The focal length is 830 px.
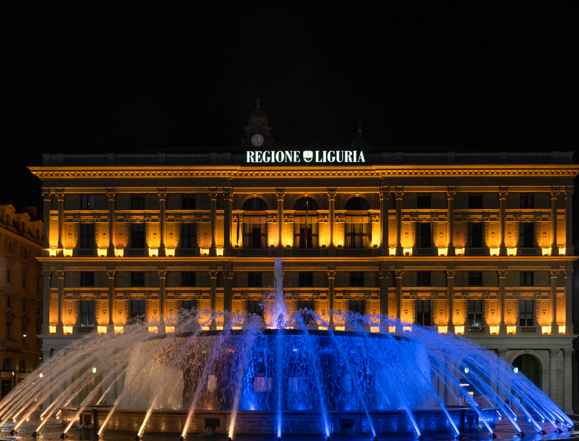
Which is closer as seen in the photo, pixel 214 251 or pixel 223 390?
pixel 223 390

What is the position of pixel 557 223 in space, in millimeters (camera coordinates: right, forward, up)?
(20184, 62347, -241)

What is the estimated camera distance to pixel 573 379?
237 ft

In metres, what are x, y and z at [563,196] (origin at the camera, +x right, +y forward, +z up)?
(20.71, 62.60, 1.83)

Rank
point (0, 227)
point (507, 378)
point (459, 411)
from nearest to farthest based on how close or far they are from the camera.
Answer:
point (459, 411)
point (507, 378)
point (0, 227)

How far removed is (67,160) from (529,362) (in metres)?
38.5

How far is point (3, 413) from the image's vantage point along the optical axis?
25.4 metres

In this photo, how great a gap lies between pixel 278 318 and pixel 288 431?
31.8 ft

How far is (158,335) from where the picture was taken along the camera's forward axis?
2492cm

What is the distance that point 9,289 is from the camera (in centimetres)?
7198

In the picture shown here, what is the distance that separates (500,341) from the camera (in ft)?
199

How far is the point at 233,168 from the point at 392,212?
12355 millimetres

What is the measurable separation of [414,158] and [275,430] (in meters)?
45.3

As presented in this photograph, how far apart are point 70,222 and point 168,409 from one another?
43399 millimetres

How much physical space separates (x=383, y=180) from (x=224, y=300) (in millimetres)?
14934

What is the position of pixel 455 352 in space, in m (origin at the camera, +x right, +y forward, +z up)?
(5.52, 27.50, -4.41)

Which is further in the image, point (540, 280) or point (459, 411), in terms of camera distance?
point (540, 280)

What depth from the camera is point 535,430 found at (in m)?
22.2

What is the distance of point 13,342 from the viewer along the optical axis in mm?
72417

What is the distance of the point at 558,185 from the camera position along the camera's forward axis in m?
62.6

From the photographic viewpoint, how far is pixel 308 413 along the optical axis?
2020cm

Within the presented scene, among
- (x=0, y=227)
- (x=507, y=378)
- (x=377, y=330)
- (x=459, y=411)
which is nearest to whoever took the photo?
(x=459, y=411)
